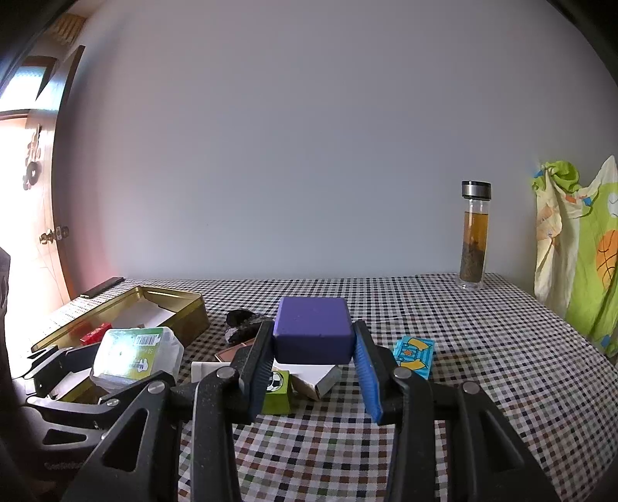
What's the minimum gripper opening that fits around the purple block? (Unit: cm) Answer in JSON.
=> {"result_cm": 3.7}
